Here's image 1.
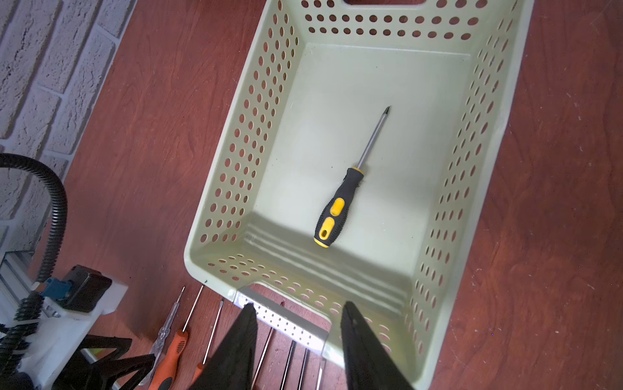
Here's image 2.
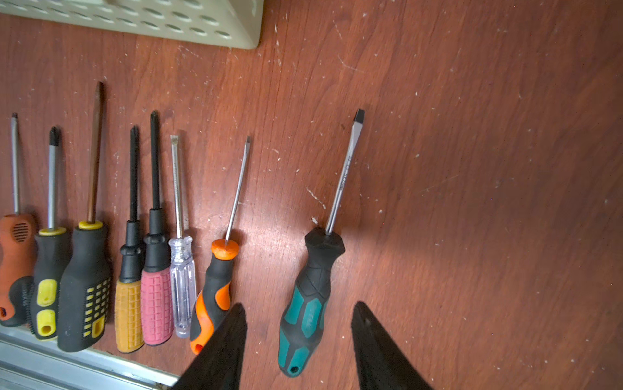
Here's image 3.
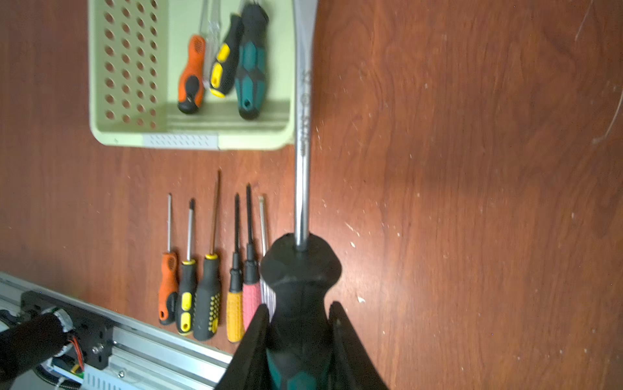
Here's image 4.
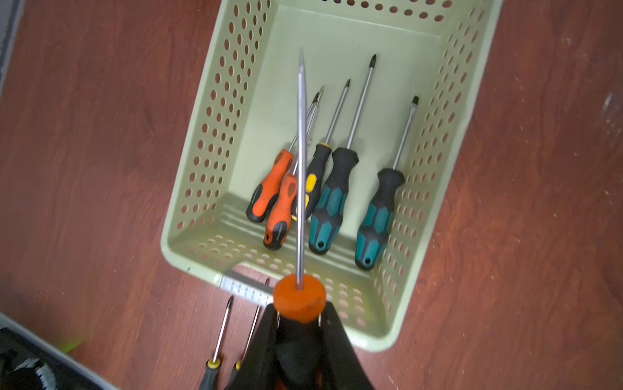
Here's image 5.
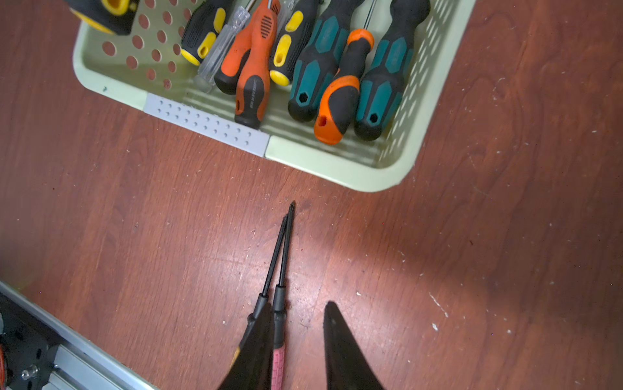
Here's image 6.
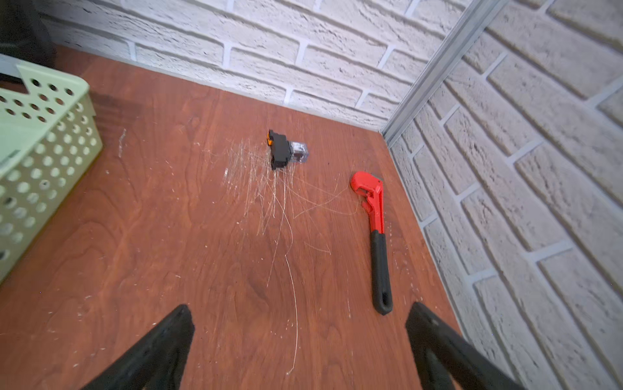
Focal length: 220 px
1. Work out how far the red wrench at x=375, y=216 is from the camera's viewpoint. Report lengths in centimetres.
About 36.5 cm from the camera.
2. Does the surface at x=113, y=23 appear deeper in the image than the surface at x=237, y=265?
Yes
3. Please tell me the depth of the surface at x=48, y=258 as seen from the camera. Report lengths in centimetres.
Its depth is about 21.1 cm.
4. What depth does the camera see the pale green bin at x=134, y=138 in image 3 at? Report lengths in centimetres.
It's roughly 19.5 cm from the lens.
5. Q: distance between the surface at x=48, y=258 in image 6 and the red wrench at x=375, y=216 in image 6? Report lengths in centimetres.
Around 39.9 cm, point to point.
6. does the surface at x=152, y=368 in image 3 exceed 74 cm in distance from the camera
No
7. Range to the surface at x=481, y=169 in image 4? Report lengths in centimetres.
Roughly 23.1 cm from the viewpoint.
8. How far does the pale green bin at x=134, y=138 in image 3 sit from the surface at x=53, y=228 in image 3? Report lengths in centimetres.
I get 30.5 cm.
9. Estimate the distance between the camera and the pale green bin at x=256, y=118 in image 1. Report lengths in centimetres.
The depth is 24.1 cm.
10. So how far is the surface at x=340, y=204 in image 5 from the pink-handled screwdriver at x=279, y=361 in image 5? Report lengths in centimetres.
I get 12.3 cm.
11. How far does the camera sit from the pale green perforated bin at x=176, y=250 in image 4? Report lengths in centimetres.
I'd estimate 20.2 cm.
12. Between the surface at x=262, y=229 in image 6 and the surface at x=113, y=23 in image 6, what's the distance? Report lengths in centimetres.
That's roughly 44.4 cm.
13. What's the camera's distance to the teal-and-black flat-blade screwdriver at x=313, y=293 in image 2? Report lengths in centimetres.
14.2 cm or so.
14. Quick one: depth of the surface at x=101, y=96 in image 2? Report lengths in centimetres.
The surface at x=101, y=96 in image 2 sits about 15.4 cm away.
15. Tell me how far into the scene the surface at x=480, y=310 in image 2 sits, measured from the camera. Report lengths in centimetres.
15.8 cm from the camera.
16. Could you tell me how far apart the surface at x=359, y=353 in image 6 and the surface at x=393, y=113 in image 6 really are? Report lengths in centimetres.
approx 50.1 cm
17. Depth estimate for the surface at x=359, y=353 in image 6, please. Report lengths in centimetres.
It's about 25.2 cm away.
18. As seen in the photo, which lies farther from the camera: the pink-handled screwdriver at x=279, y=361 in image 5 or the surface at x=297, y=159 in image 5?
The pink-handled screwdriver at x=279, y=361 in image 5 is farther.
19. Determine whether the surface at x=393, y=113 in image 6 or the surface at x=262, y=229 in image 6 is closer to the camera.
Should be the surface at x=262, y=229 in image 6.
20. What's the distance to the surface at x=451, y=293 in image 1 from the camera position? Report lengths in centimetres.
It's about 13.5 cm away.
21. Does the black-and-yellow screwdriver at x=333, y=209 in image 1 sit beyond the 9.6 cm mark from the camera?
Yes
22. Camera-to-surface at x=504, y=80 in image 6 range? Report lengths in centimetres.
Estimated at 34.8 cm.
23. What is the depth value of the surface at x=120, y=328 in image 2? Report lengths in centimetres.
About 16.5 cm.
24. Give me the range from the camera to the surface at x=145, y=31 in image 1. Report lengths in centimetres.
The camera is 40.8 cm from the surface at x=145, y=31 in image 1.
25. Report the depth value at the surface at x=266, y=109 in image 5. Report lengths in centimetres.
Roughly 19.3 cm.
